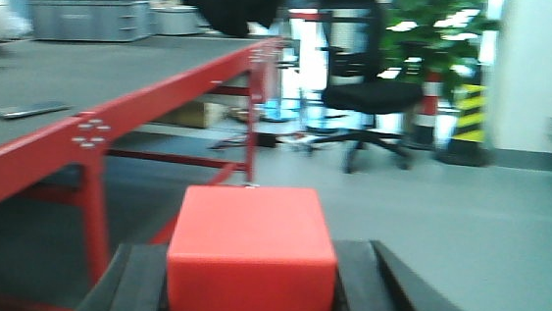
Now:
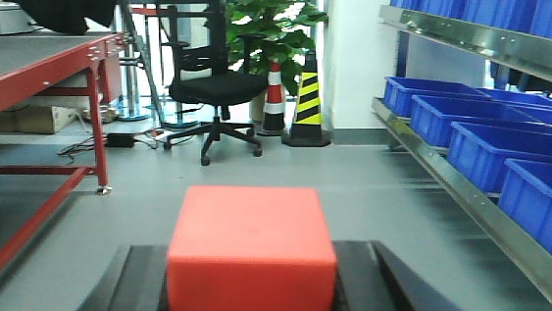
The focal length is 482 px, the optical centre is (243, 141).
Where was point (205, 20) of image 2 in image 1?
[363, 25]
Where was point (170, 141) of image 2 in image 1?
[313, 145]
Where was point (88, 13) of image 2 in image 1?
[253, 17]
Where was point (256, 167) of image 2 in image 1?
[401, 181]
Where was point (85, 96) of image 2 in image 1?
[243, 96]
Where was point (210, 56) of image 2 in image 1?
[364, 62]
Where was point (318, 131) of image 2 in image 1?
[477, 150]
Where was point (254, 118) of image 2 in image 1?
[405, 129]
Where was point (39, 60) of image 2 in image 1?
[206, 60]
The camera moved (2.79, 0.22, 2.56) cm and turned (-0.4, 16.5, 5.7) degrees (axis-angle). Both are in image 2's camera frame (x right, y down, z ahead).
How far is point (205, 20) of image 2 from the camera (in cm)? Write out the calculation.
Same point in image 1: (363, 25)
Lens distortion: small
Corrected for the turn = (363, 25) rotated by (0.4, -16.5, -5.7) degrees = (210, 20)
Shift in x = 210 − 205 = 5 px, too small to triangulate
Depth ≈ 323.4 cm
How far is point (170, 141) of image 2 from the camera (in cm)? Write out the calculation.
Same point in image 1: (313, 145)
Lens distortion: small
Corrected for the turn = (313, 145) rotated by (0.4, -16.5, -5.7) degrees = (173, 142)
Shift in x = 173 − 170 = 3 px, too small to triangulate
Depth ≈ 317.2 cm
